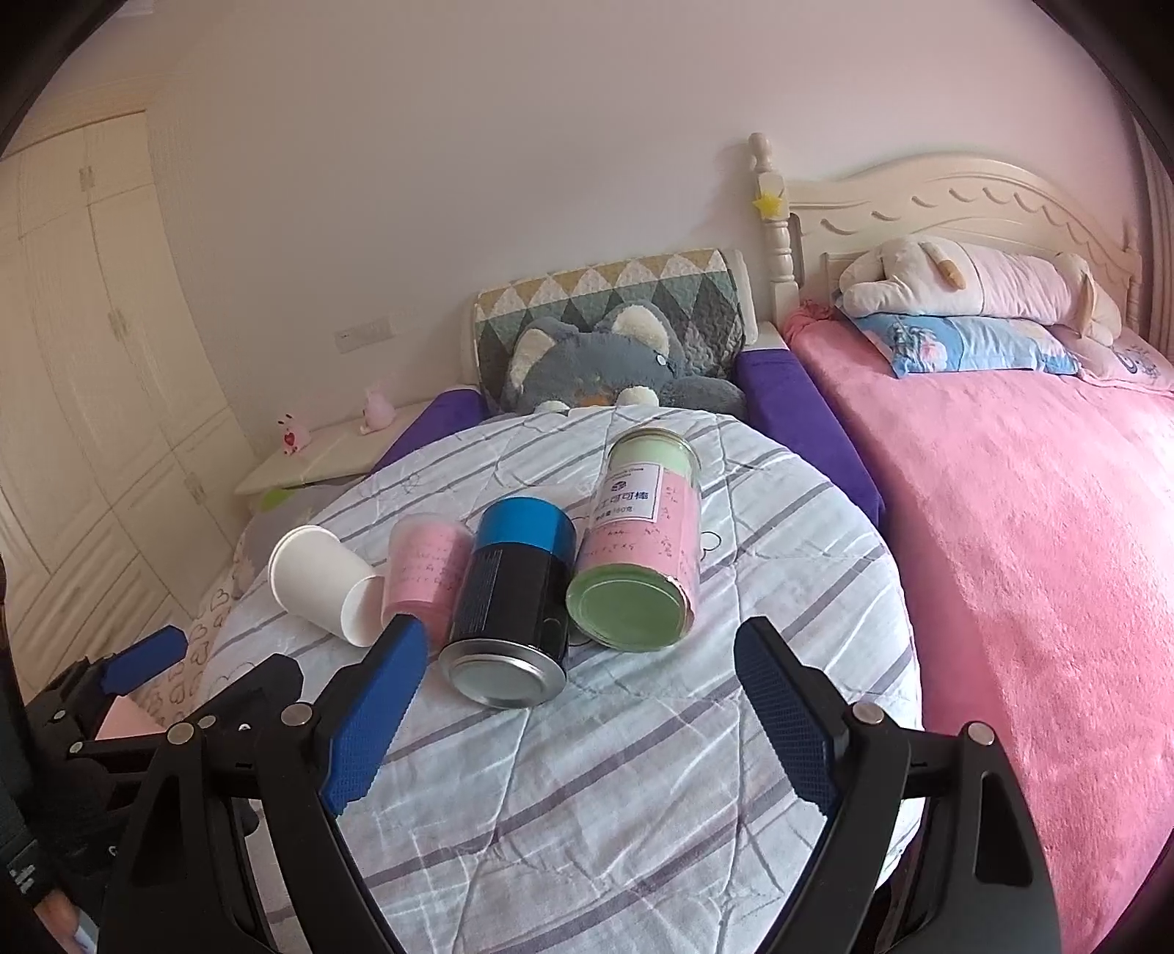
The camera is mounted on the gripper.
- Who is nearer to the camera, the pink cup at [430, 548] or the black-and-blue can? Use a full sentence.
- Comparing how far the pink cup at [430, 548] and the black-and-blue can are from the camera, the nearer is the black-and-blue can.
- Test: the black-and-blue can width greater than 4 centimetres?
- Yes
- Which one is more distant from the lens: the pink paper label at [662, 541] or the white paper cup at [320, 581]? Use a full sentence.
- Comparing the white paper cup at [320, 581] and the pink paper label at [662, 541], the more distant object is the white paper cup.
